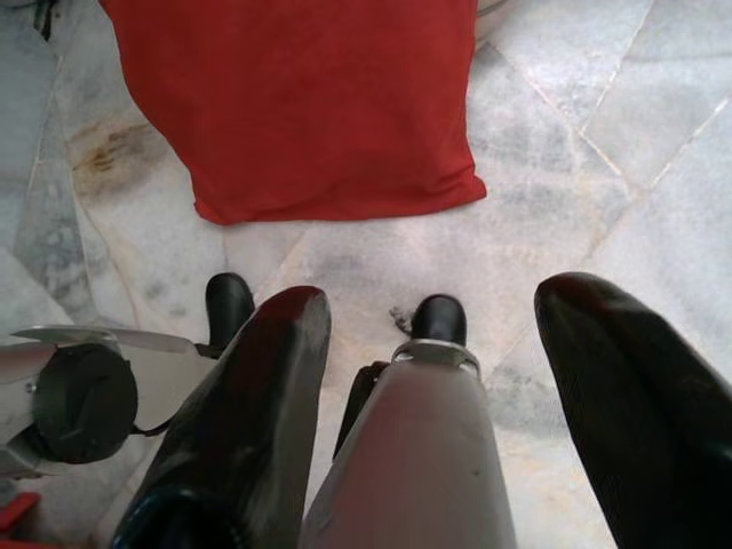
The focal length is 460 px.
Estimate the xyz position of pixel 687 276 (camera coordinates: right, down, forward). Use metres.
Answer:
(0.400, 0.015, 0.567)

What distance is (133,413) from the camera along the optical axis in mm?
348

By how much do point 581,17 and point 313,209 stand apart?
0.414 meters

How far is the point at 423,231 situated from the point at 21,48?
672 mm

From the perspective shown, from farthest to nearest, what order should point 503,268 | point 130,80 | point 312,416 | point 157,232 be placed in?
point 157,232 > point 503,268 > point 130,80 > point 312,416

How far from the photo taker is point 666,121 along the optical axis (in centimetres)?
56.5

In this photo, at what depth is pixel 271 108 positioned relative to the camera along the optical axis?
17.28 inches

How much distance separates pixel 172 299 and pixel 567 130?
59.9 centimetres

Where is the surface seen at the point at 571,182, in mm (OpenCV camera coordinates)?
(263, -104, 587)

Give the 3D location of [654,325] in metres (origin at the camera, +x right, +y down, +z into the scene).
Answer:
(0.045, 0.009, 0.071)

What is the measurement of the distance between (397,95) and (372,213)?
0.202 meters

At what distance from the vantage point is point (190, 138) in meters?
0.493

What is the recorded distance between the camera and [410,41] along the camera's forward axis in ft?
1.276

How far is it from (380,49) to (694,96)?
424 mm

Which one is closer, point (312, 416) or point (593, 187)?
point (312, 416)

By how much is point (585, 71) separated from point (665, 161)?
5.87 inches

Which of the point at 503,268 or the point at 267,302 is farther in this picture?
the point at 503,268

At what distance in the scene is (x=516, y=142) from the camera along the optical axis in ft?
1.957

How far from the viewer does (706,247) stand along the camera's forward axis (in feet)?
1.845

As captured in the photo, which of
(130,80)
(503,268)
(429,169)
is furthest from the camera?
(503,268)

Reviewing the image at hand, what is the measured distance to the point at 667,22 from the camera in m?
0.561

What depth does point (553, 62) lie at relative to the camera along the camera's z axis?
0.585m
